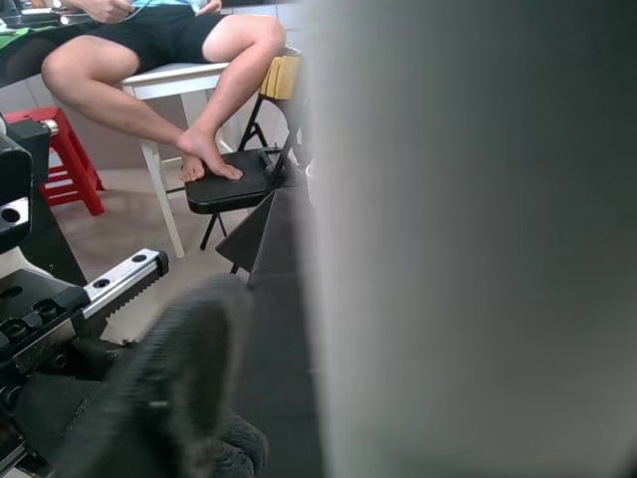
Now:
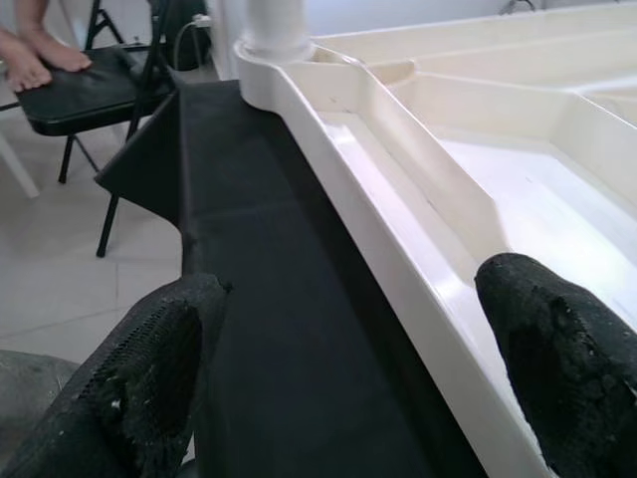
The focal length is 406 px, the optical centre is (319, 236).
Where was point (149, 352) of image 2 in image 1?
on the gripper
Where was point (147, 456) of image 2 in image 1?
on the gripper
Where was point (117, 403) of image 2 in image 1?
on the gripper
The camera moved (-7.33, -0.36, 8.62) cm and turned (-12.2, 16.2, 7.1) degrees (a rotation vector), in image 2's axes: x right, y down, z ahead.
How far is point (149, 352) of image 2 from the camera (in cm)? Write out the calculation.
Match in image 1: it moves with the camera, so can't triangulate
Depth ≈ 6.7 cm
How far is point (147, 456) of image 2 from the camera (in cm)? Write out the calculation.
Match in image 1: it moves with the camera, so can't triangulate
Depth ≈ 6.6 cm
